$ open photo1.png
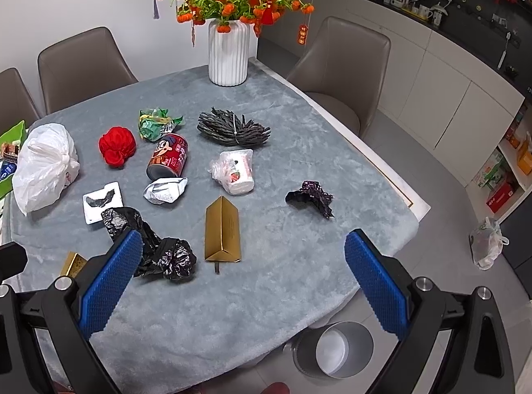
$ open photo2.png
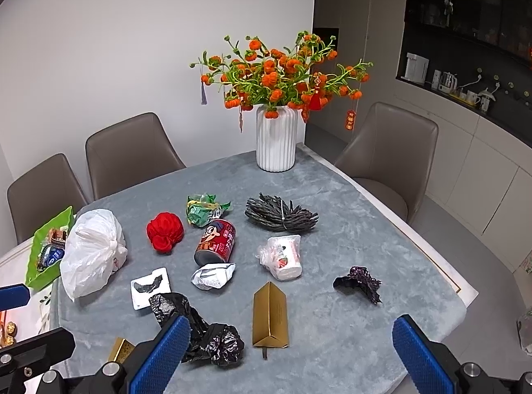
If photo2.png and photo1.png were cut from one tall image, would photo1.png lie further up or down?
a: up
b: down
b

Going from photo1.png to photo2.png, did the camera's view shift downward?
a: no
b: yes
a

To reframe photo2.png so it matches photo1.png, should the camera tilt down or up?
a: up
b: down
b

